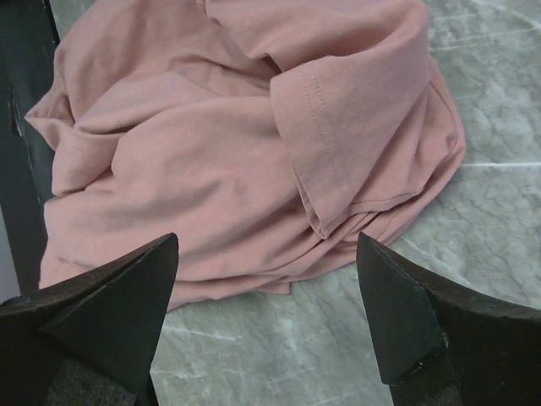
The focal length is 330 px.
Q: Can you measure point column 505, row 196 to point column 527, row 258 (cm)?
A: 3.7 centimeters
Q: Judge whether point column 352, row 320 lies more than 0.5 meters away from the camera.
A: Nope
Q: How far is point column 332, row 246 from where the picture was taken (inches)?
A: 7.9 inches
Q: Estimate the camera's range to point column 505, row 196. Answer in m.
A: 0.194 meters
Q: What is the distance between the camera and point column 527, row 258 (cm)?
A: 19.0 centimeters
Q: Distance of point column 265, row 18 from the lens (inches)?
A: 7.0 inches
